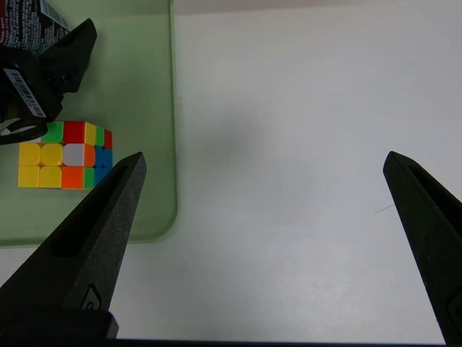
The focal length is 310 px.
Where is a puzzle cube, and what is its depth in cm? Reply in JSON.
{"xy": [66, 158], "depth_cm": 25.4}
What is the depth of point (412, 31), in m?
0.315
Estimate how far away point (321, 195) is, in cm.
30.7
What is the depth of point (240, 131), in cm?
31.1
